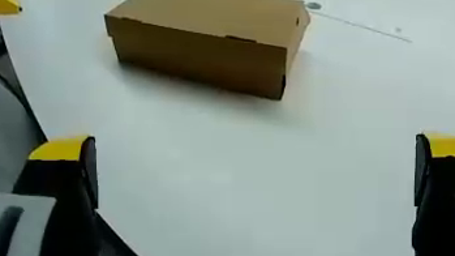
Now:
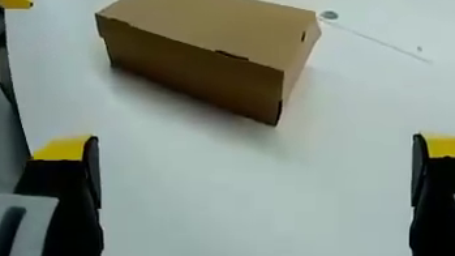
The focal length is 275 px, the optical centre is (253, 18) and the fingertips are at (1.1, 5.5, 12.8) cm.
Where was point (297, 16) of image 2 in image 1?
[290, 5]
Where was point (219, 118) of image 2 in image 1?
[225, 98]
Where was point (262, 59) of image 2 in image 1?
[266, 40]
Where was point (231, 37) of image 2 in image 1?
[234, 24]
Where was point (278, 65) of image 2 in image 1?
[282, 44]
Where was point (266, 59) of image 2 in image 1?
[269, 40]
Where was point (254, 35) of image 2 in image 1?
[255, 22]
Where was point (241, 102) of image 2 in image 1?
[246, 81]
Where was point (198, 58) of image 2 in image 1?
[204, 46]
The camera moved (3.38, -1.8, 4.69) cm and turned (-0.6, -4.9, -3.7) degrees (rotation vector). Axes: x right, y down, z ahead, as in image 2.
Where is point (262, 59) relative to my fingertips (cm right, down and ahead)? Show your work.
Same point in image 1: (266, 40)
Lens distortion: small
With the camera's turn undone = (266, 40) rotated by (0.6, 4.9, 3.7) degrees = (288, 39)
Parallax in x = 288 - 262 = 26 px
Pixels from centre = 288 - 253 = 35 px
Depth = (focal length * move right - pixels from centre * move ahead) / parallax = (275 * 3.38 - 35 * 4.69) / 26 = (929.5 - 164.15) / 26 = 765.35 / 26 = 29.4 cm
Right of the camera = (x - centre x) * depth / focal length = (262 - 253) * 29.4 / 275 = 1.0 cm
Down from the camera = (y - centre y) * depth / focal length = (59 - 18) * 29.4 / 275 = 4.4 cm
Offset = (right, down, depth) - fingertips = (1.0, 4.4, 29.4) - (1.1, 5.5, 12.8) = (-0.1, -1.1, 16.6) cm
Between the fingers? no
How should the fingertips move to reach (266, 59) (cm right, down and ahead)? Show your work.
Same point in image 1: (269, 40)
Lens distortion: small
With the camera's turn undone = (269, 40) rotated by (0.6, 4.9, 3.7) degrees = (291, 39)
Parallax in x = 291 - 266 = 25 px
Pixels from centre = 291 - 253 = 38 px
Depth = (focal length * move right - pixels from centre * move ahead) / parallax = (275 * 3.38 - 38 * 4.69) / 25 = (929.5 - 178.22) / 25 = 751.28 / 25 = 30.1 cm
Right of the camera = (x - centre x) * depth / focal length = (266 - 253) * 30.1 / 275 = 1.4 cm
Down from the camera = (y - centre y) * depth / focal length = (59 - 18) * 30.1 / 275 = 4.5 cm
Offset = (right, down, depth) - fingertips = (1.4, 4.5, 30.1) - (1.1, 5.5, 12.8) = (0.3, -1.0, 17.3) cm
Between the fingers? no
